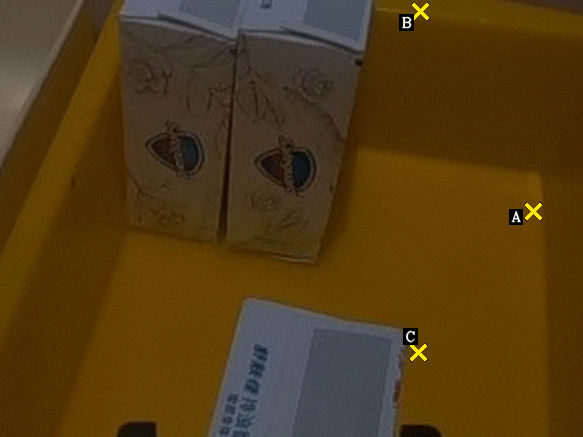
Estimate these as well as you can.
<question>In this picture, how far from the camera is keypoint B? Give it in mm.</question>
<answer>295</answer>
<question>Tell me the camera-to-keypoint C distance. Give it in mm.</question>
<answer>285</answer>
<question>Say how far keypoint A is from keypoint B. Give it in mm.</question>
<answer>93</answer>
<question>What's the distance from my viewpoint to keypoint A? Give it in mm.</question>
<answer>329</answer>
